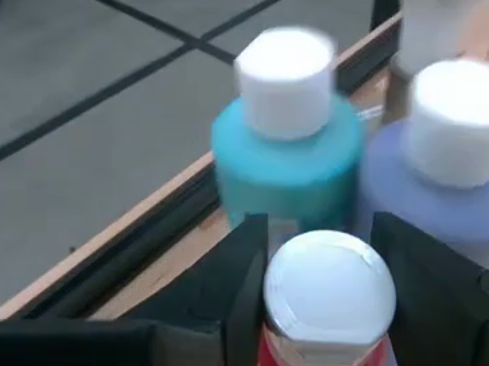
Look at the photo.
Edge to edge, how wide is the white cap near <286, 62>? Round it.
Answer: 3 centimeters
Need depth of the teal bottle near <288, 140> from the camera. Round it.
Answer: 13 centimeters
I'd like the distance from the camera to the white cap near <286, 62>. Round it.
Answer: 12 centimeters
